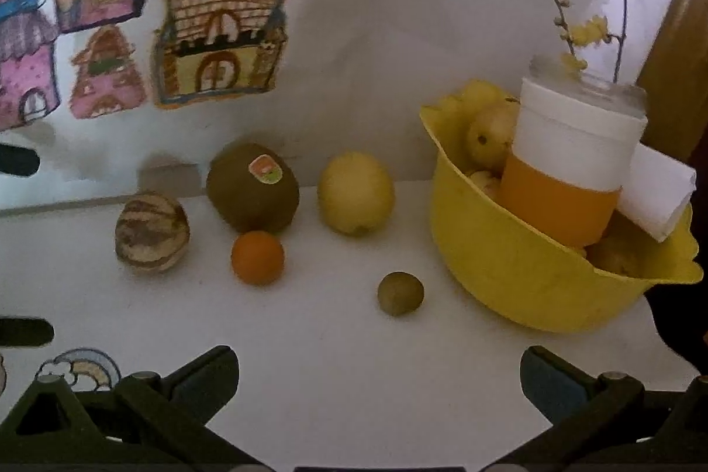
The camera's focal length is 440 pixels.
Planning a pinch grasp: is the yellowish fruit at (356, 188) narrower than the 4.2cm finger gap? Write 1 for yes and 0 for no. 0
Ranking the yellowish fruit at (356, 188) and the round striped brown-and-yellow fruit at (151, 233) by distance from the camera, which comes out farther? That's the yellowish fruit.
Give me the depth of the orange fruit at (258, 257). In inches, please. About 10.1in from the camera.
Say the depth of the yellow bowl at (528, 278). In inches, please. Its depth is about 9.2in.
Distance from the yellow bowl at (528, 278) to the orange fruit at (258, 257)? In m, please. Around 0.158m, point to point.
